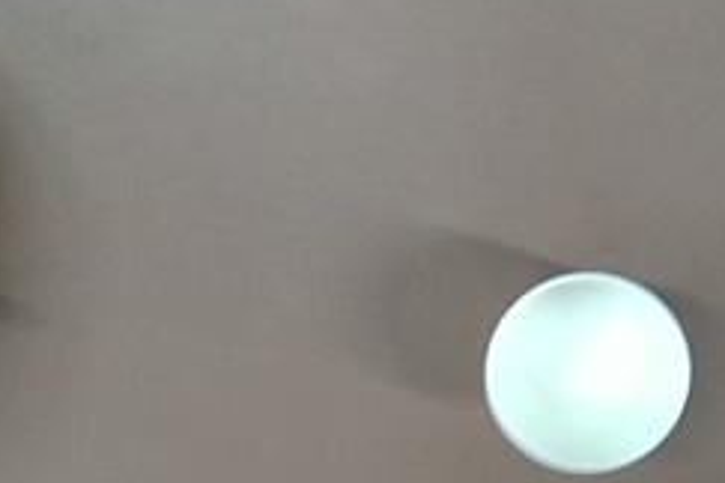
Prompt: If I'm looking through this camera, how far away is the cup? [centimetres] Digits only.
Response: 45.9

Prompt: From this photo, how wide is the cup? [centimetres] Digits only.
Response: 7.9

